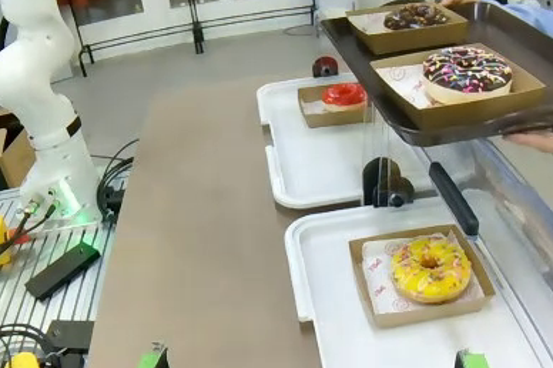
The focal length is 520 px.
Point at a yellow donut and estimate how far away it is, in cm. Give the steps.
Position in the image: (432, 270)
Opposite edges: (392, 270), (471, 270)
Size in pixels = 471 − 392 = 79 px
True size ≈ 9.2 cm
Depth = focal length × true size / size in pixels = 520 × 9.2 / 79 = 60.6 cm
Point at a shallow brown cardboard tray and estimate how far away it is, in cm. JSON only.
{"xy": [453, 32], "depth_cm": 63.5}
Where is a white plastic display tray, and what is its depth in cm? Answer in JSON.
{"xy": [314, 163], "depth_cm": 83.9}
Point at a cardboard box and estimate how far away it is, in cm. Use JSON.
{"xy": [428, 313], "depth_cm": 55.0}
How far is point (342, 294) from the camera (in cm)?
60.5
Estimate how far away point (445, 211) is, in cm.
68.5
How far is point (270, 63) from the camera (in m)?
3.466
